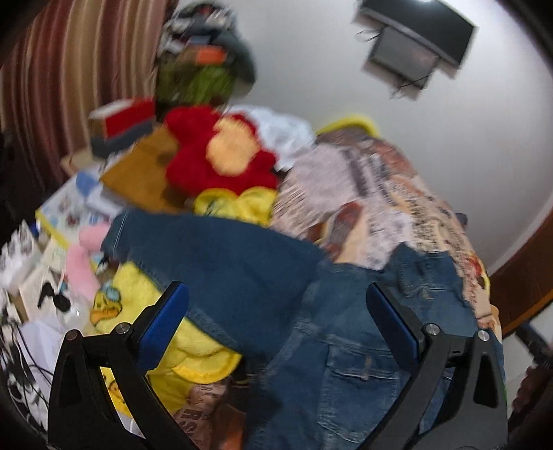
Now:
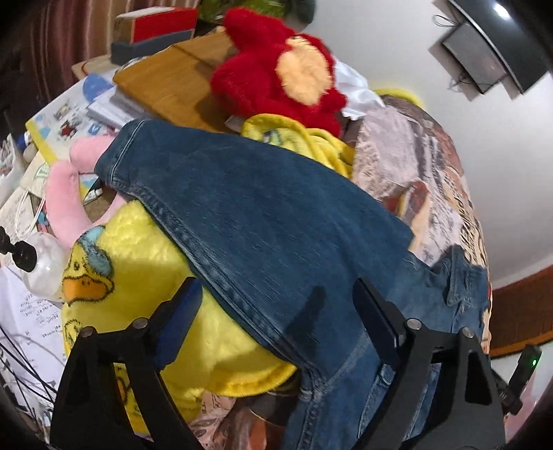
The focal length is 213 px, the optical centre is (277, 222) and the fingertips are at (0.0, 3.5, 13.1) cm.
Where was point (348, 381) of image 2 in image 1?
[289, 368]
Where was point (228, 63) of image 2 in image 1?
[174, 159]
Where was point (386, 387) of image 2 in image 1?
[342, 377]
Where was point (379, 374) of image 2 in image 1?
[327, 365]
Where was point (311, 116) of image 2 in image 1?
[244, 180]
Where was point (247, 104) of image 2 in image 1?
[193, 187]
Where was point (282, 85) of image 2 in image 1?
[213, 168]
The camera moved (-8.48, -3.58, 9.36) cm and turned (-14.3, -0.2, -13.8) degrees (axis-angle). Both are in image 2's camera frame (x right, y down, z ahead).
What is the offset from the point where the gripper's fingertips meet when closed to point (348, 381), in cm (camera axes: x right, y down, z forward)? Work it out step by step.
In image 1: (289, 368)
Lens distortion: too large to triangulate
Depth by eye ~ 14.7 cm
Right of the camera ~ 6.5 cm
Down from the camera ~ 14.6 cm
From the fingertips = (right, down, depth) - fingertips = (6.5, 14.6, 14.7) - (0.0, 3.5, 13.1) = (6.5, 11.1, 1.6) cm
Between the fingers? no
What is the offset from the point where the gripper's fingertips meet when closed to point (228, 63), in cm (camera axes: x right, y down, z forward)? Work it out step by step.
In image 1: (174, 159)
Lens distortion: too large to triangulate
Depth by eye ~ 20.2 cm
Right of the camera ~ -6.1 cm
Down from the camera ~ -19.5 cm
From the fingertips = (right, down, depth) - fingertips = (-6.1, -19.5, 20.2) - (0.0, 3.5, 13.1) = (-6.1, -23.0, 7.1) cm
Between the fingers? no
